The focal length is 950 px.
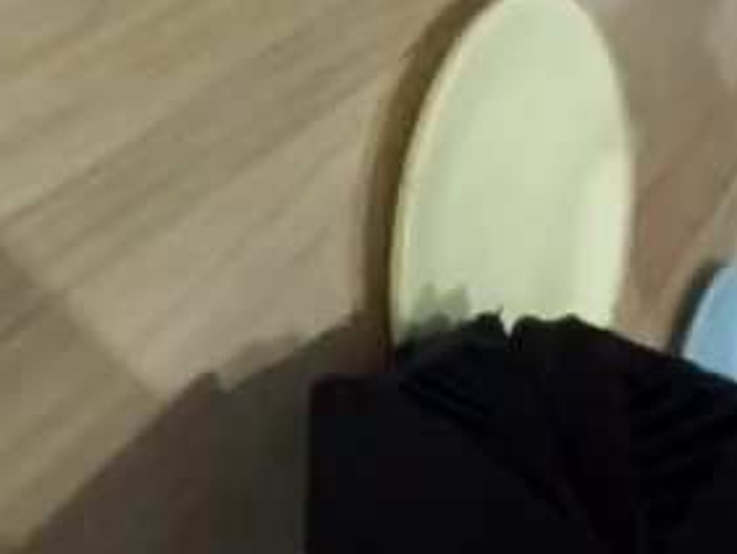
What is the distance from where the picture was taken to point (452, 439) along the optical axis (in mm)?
154

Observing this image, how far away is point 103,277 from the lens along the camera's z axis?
0.444 ft

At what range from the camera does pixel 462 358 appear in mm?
175

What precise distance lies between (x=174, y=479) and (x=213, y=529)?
0.015 meters

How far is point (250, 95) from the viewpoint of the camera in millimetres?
157

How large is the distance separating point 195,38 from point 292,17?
0.025 metres

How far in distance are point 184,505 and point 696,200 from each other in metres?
0.276

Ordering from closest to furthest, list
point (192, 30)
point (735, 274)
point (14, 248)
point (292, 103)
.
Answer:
point (14, 248)
point (192, 30)
point (292, 103)
point (735, 274)

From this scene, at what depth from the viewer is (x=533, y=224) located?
242 mm

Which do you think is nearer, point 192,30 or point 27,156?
point 27,156

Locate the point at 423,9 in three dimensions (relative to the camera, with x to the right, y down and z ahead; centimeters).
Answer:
(1.1, -5.5, 19.8)

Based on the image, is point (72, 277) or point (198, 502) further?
point (198, 502)

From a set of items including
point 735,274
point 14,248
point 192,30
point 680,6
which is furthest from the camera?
point 735,274

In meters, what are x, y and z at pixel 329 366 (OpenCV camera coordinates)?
(-0.008, 0.017, 0.186)

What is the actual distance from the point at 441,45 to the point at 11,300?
0.117 metres

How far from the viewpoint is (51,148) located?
0.411 ft

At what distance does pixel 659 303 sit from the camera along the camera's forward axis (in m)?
0.353

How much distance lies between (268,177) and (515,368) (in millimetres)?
56

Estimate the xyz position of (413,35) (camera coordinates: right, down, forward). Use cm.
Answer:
(0.9, -4.9, 19.6)

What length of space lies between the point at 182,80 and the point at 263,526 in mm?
82

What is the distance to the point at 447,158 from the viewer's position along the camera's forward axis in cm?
20.1

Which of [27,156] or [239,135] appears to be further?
[239,135]

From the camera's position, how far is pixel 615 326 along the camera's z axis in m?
0.315
